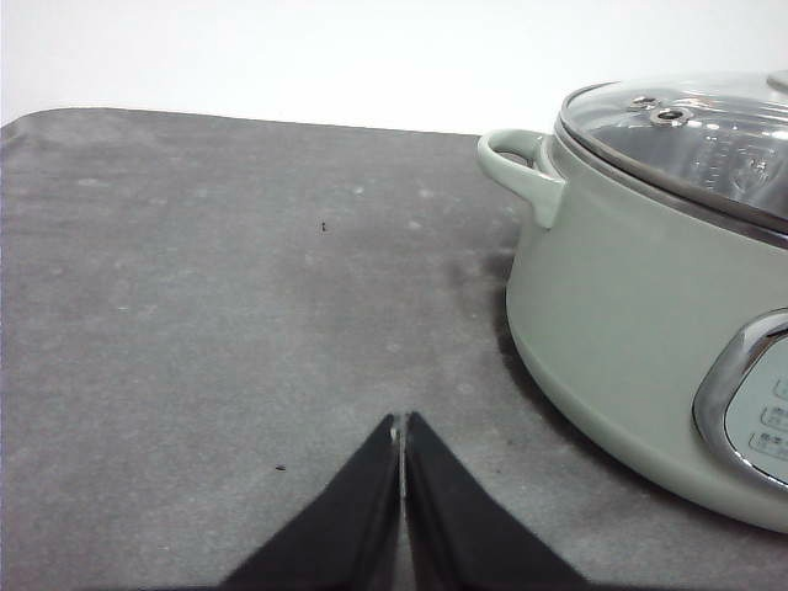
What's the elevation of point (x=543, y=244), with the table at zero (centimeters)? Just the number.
9.1
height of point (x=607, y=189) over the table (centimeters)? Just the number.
13.2
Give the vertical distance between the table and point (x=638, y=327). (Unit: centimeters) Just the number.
8.8
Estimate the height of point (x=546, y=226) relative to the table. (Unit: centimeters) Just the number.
10.1
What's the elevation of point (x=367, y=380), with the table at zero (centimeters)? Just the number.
0.0
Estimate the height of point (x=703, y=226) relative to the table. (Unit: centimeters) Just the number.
13.5
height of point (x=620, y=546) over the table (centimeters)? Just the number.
0.0
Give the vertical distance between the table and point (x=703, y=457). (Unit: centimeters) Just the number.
5.0
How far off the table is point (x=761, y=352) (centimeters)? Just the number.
10.2
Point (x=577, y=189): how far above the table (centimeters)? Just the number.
12.5
